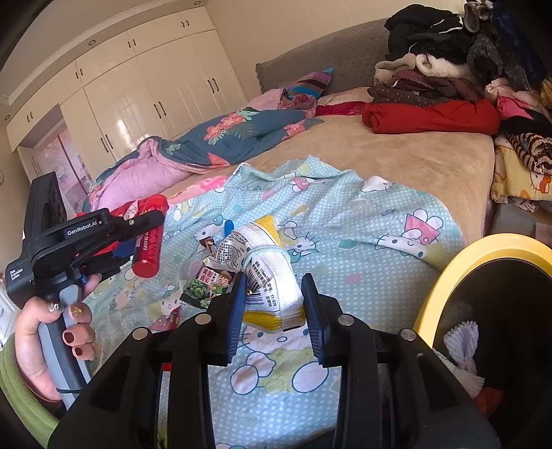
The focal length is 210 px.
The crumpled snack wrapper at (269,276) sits 10.5 centimetres from the camera.
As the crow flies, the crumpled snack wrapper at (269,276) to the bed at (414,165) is 42.7 centimetres.
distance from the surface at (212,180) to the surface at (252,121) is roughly 40.8 centimetres
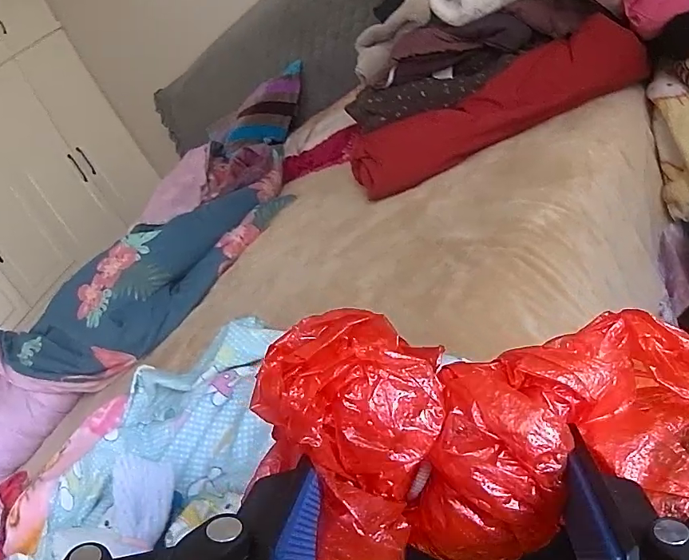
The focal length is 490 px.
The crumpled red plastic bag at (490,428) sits 9.8 centimetres from the camera.
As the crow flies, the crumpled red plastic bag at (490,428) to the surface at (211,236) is 107.2 centimetres.
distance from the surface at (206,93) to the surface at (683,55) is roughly 190.2 centimetres
